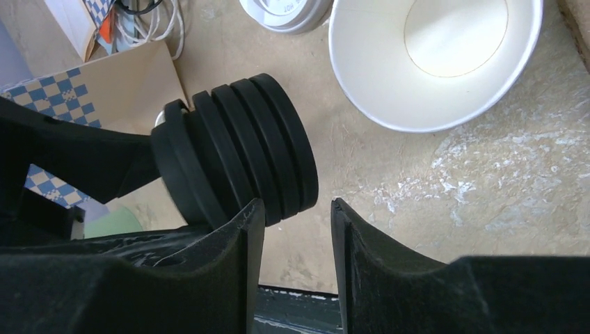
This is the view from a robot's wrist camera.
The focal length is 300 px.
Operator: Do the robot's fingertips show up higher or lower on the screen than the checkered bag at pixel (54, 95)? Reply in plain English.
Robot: In the photo, the robot's fingertips appear lower than the checkered bag at pixel (54, 95).
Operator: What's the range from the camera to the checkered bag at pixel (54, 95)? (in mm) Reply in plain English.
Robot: Somewhere near 288 mm.
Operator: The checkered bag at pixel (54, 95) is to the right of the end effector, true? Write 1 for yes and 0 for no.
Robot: 0
